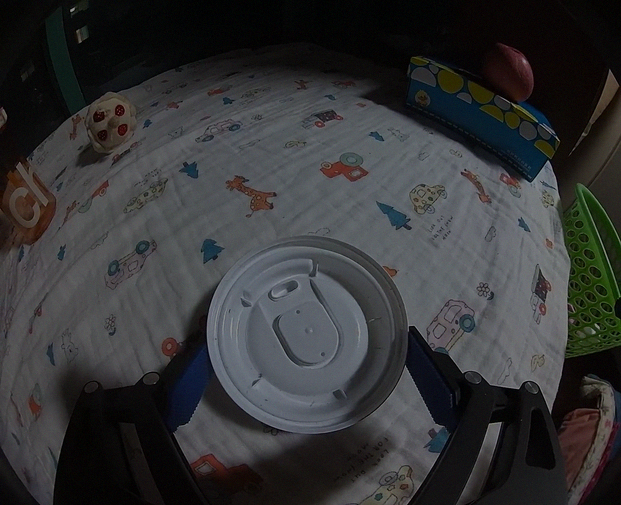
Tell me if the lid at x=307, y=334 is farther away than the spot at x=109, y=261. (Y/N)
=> N
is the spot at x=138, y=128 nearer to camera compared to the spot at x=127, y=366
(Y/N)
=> N
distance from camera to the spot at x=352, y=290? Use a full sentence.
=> In camera coordinates, the spot at x=352, y=290 has a depth of 12.2 cm.
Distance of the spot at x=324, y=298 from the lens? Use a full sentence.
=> The z-distance from the camera to the spot at x=324, y=298 is 12.0 cm.
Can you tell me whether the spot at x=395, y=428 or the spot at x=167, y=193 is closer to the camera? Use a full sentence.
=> Between the spot at x=395, y=428 and the spot at x=167, y=193, the one more in the foreground is the spot at x=395, y=428.
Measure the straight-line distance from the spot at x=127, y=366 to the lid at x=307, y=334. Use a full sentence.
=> The spot at x=127, y=366 and the lid at x=307, y=334 are 11.9 cm apart.
